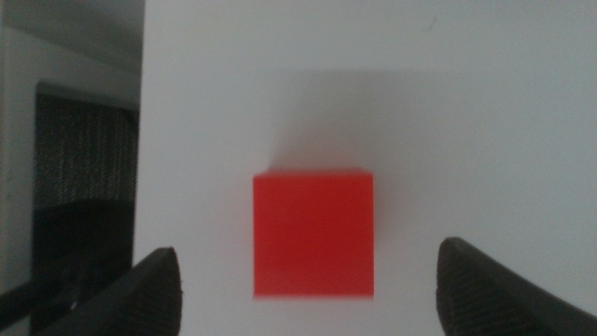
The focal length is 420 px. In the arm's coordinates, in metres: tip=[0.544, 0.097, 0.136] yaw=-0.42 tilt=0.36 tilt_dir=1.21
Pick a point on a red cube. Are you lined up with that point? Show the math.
Red cube: pixel (313, 234)
Going straight down, the gripper lands at: (312, 244)
Gap right in the picture ≈ 0.001 m
Gap up in the picture ≈ 0.004 m
Picture right, in the arm's axes = (cos(yaw), sin(yaw)) = (cos(-0.42), sin(-0.42)) = (0.913, -0.408)
Picture up, in the arm's axes = (-sin(yaw), cos(yaw)) = (0.408, 0.913)
Move = gap right * picture right + gap up * picture up = 0.001 * (0.913, -0.408) + 0.004 * (0.408, 0.913) = (0.003, 0.003) m
New position = tip + move = (0.544, 0.097) + (0.003, 0.003) = (0.547, 0.100) m
Distance to move = sqrt(0.003^2 + 0.003^2) = 0.004 m
Lined up (within 0.02 m)? 0.004 < 0.02, so yes
